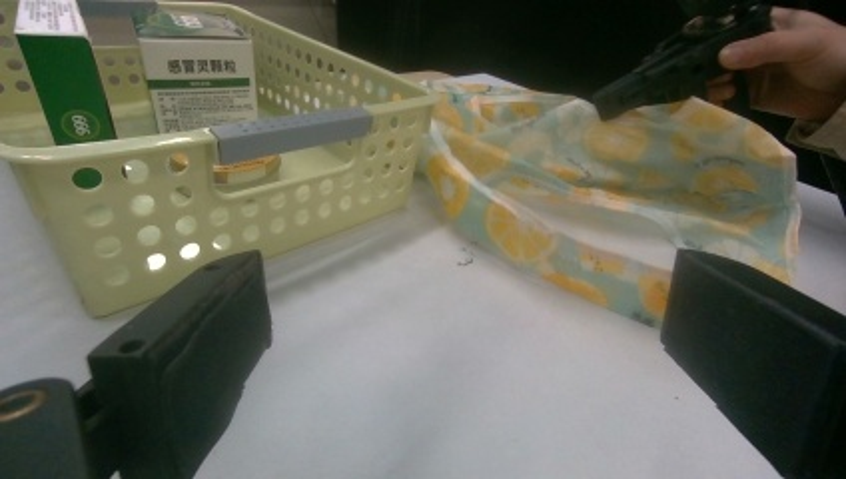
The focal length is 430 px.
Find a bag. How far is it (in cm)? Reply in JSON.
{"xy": [617, 150], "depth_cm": 36.0}
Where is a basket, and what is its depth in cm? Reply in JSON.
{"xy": [98, 170], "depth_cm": 15.4}
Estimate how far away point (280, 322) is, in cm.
20.7
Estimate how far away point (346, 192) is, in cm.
25.5
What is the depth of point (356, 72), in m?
0.311
